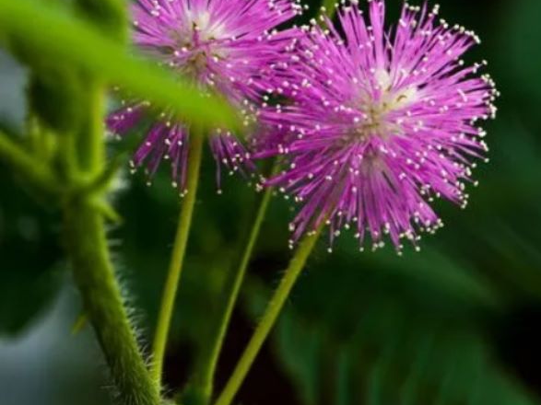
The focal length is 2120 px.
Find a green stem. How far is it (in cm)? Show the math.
Pixel: (177, 256)
Opposite edges: (157, 385), (199, 131)
Size in pixels = sqrt((199 - 157)^2 + (385 - 131)^2) = 257 px
True size: about 2.0 cm
Depth = focal length * true size / size in pixels = 2120 * 2.0 / 257 = 16.5 cm
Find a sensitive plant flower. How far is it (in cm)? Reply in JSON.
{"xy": [205, 39], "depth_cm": 16.5}
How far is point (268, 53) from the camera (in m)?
0.163
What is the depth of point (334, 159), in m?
0.163
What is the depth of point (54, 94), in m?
0.136
